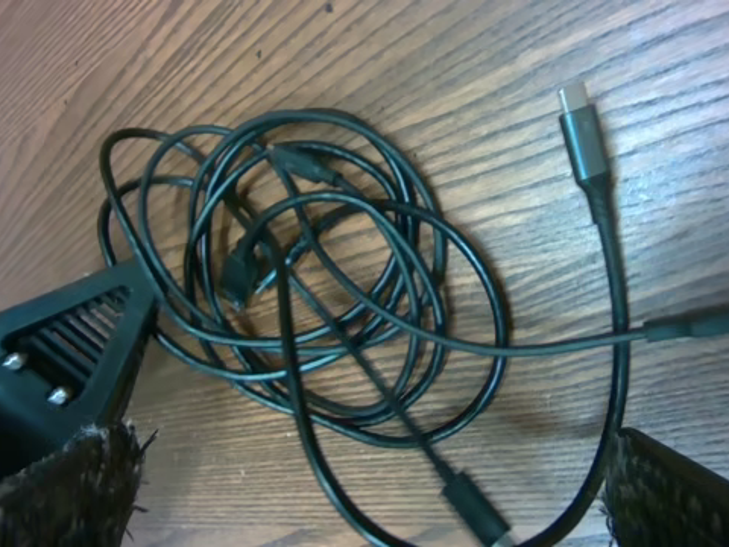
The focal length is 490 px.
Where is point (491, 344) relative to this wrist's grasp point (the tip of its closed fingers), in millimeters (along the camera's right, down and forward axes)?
(45, -8, 89)

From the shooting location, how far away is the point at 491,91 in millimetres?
176

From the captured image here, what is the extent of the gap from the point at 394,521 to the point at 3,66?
16.17 inches

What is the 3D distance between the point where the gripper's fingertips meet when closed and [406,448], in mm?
121

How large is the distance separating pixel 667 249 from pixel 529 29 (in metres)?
0.087

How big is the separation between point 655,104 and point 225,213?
0.193m

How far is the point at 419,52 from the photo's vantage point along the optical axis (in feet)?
0.623

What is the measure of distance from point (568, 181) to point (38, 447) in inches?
8.37

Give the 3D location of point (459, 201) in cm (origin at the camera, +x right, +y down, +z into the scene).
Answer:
(3.6, -2.7, 18.6)

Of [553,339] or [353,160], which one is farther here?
[353,160]

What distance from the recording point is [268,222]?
0.221 m

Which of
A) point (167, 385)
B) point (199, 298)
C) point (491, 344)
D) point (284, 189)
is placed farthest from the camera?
point (167, 385)

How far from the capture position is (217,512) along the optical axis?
276 millimetres

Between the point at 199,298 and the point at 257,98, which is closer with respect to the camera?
the point at 257,98

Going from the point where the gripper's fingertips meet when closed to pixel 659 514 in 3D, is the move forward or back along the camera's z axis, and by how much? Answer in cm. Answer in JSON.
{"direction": "back", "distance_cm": 1.9}

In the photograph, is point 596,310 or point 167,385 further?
point 167,385

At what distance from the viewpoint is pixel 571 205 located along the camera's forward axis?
0.165 meters

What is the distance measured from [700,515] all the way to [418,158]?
152 mm

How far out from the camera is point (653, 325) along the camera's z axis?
15.0cm

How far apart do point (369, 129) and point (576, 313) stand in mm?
104

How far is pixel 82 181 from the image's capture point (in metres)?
0.322

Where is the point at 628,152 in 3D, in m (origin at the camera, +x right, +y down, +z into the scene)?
(0.085, -0.039, 0.154)

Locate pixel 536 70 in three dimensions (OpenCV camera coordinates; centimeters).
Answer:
(6.0, -7.0, 16.7)

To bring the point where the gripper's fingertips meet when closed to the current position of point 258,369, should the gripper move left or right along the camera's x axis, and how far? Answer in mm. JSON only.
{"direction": "left", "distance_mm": 52}

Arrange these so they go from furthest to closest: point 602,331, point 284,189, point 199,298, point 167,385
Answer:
point 167,385 → point 199,298 → point 284,189 → point 602,331

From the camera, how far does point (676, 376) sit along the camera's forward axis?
0.152 meters

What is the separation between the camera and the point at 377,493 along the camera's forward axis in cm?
21.7
